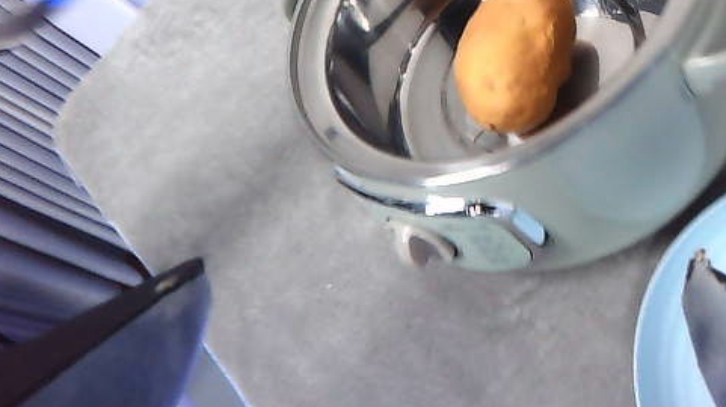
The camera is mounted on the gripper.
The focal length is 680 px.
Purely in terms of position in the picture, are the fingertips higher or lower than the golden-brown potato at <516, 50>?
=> Lower.
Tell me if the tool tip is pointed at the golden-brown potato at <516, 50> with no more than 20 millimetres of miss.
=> No.
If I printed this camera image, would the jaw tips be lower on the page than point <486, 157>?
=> Yes.
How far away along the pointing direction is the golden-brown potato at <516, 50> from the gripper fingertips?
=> 9.4 inches.
